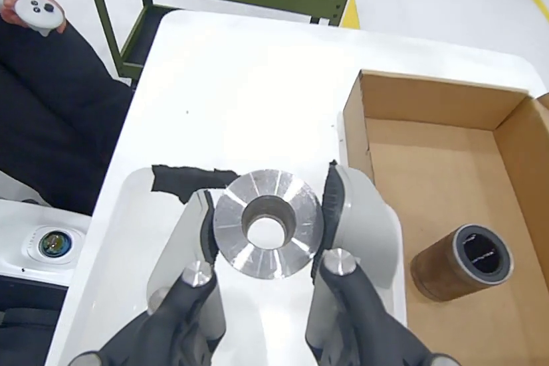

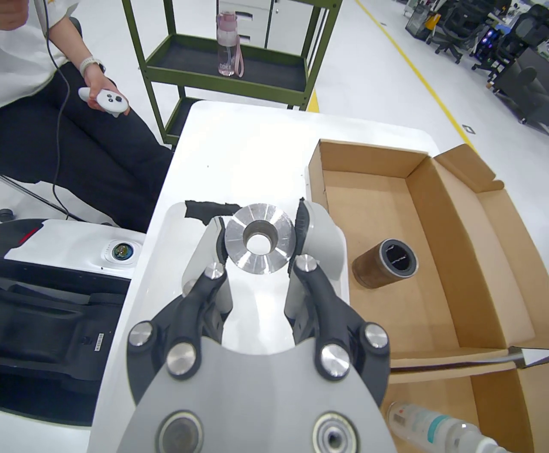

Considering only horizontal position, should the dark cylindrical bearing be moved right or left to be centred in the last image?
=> left
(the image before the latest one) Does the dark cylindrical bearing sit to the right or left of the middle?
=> right
